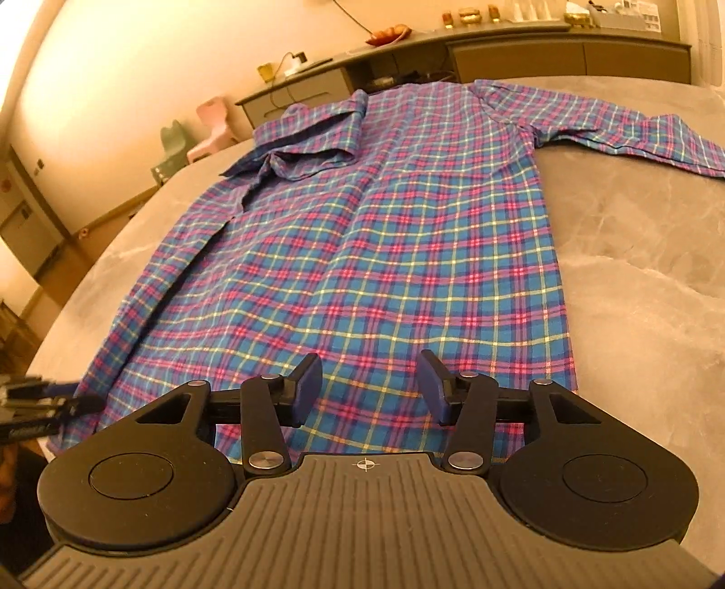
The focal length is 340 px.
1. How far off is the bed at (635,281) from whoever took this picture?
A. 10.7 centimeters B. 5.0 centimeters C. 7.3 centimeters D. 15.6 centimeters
D
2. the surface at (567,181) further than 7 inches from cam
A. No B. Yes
B
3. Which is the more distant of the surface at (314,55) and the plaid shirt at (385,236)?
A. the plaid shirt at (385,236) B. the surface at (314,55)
B
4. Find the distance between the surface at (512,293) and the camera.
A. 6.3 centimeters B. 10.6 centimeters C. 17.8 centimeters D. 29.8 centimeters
C
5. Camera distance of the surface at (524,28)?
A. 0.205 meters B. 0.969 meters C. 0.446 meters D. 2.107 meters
B
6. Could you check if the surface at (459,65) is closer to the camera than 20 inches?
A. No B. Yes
A
